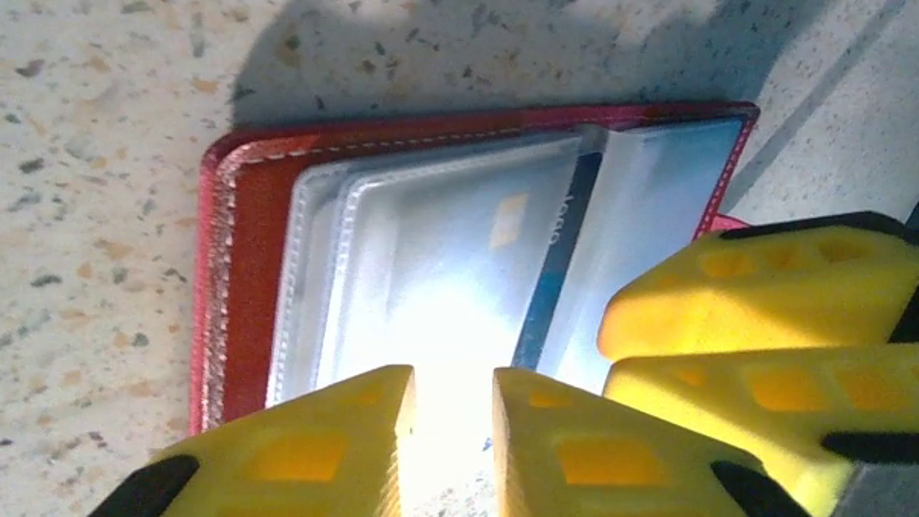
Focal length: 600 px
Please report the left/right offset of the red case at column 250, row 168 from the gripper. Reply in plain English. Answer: Centering the tool tip on the red case at column 250, row 168 calls for a sideways translation of 2.6 centimetres left.
